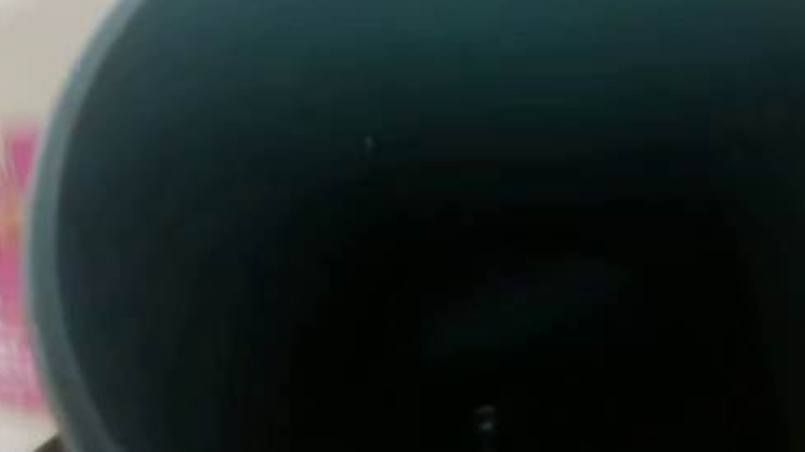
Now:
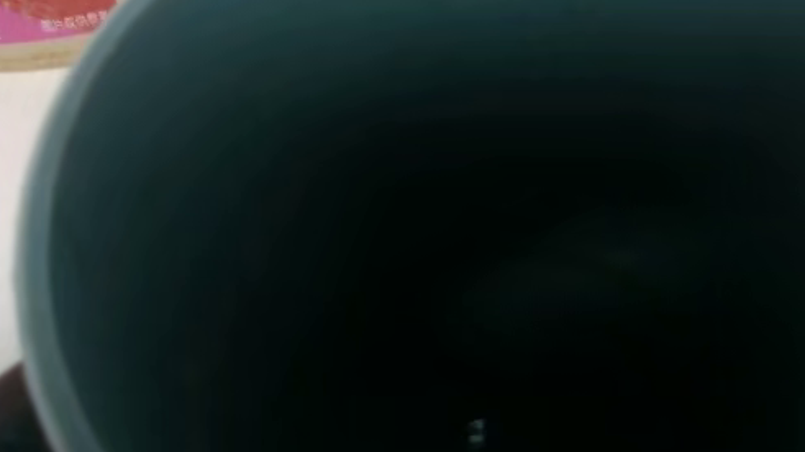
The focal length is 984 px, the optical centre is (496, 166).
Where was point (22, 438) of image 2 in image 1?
on the gripper
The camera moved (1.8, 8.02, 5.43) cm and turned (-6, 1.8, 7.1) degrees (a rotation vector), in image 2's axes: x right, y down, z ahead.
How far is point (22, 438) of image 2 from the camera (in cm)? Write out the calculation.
Match in image 1: it moves with the camera, so can't triangulate
Depth by eye ≈ 9.0 cm
